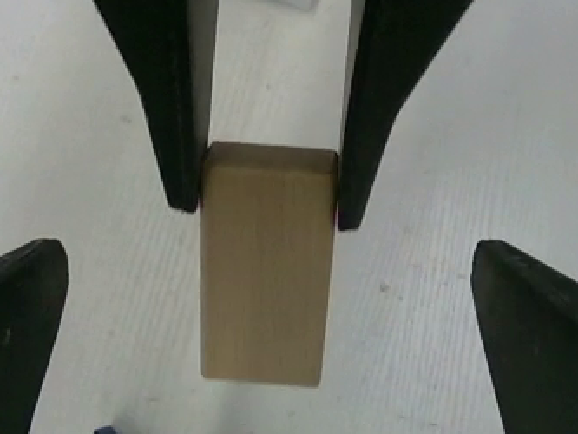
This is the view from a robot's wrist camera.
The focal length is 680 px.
Quick one: depth of the spot at column 271, row 138? Give it in mm. No need to be exact. -> about 360 millimeters
What's the camera's distance to the spot at column 28, row 129? Give it in mm. No need to be exact. -> about 359 millimeters
Find the distance between the spot at column 462, row 108 and the camera. Give it in mm. No need to be exact. -> about 367 millimeters
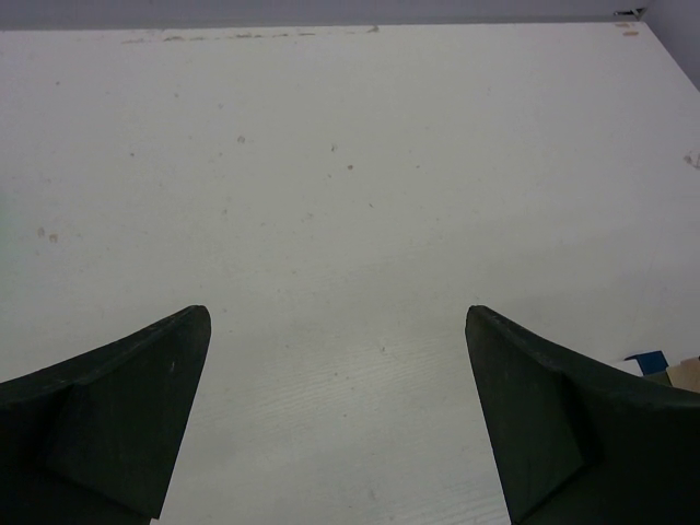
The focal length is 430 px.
Quick one: depth of the spot at column 435, row 361? Give it in mm. No need to be exact. -> about 351 millimeters
What's the camera's distance to the spot at column 654, row 151? Give it in mm. No need to be exact. -> about 522 millimeters
Find the distance between the spot at column 318, row 46 and the camera. Give it in mm. No need to be exact. -> about 488 millimeters
